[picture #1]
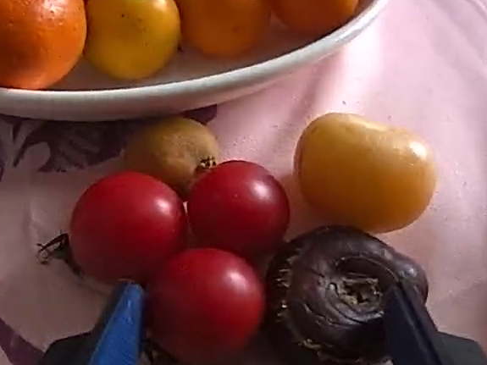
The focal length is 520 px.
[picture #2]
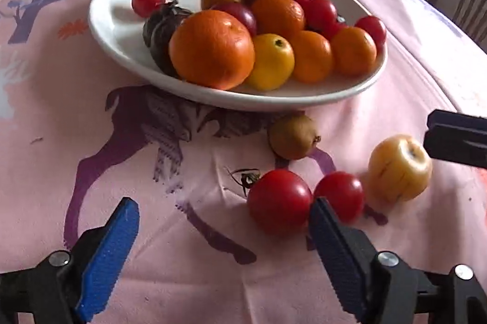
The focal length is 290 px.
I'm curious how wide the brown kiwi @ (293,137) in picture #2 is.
29 mm
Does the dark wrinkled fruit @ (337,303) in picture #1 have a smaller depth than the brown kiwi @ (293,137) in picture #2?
Yes
